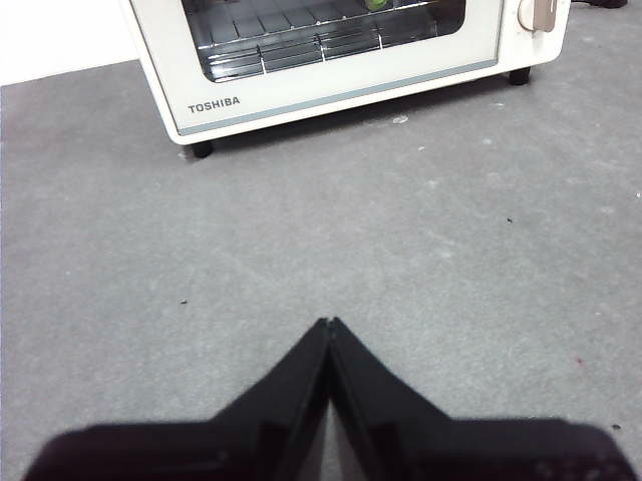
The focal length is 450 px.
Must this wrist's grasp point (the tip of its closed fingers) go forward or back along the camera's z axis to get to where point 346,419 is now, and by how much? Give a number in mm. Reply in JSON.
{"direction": "back", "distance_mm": 29}

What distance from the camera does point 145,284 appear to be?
0.987ft

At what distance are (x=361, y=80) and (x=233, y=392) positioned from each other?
28.1 centimetres

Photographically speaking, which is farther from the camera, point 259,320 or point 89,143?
point 89,143

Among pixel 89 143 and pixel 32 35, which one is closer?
pixel 89 143

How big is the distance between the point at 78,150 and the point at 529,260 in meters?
0.43

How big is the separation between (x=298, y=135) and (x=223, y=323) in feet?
0.73

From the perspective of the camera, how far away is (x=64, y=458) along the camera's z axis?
0.05 meters

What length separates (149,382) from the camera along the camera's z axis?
0.24 meters

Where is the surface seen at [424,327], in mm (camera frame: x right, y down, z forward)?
(52, 47, 249)

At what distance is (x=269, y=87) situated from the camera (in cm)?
37.8

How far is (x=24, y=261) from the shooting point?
1.096 feet

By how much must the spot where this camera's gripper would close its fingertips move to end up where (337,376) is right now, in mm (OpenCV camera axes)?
(1, 1, -21)

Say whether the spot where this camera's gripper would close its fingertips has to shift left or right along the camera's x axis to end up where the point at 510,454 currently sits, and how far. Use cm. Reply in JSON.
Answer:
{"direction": "right", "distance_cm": 1.9}

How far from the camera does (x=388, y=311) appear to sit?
26.0 cm

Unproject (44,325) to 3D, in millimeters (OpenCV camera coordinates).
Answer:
(-176, 52, 283)

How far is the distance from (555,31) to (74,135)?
48.3 cm

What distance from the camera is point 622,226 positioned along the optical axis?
0.949 feet

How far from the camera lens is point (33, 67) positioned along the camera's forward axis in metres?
0.64

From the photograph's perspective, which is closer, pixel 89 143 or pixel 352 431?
pixel 352 431

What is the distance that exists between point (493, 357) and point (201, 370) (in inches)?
5.99

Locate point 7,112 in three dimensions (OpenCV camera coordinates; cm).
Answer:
(-39.7, -15.9, 56.4)

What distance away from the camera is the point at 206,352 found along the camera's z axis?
25.3 cm

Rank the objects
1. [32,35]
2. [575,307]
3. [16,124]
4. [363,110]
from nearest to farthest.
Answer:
[575,307] < [363,110] < [16,124] < [32,35]

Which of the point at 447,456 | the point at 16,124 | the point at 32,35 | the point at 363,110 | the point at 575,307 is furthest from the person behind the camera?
the point at 32,35

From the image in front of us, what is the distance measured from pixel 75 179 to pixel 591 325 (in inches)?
16.51

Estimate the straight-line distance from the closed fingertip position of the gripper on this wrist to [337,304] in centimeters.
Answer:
14.5
